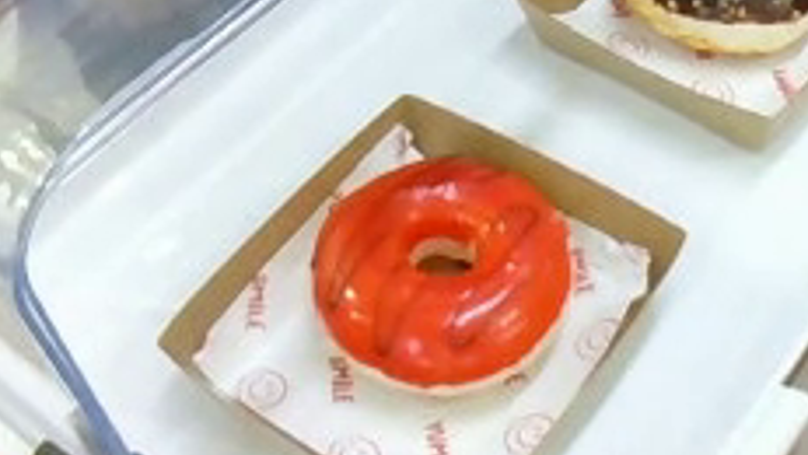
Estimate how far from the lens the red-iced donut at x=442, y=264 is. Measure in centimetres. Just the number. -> 44.9
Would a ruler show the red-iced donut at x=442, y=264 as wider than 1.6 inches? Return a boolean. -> true
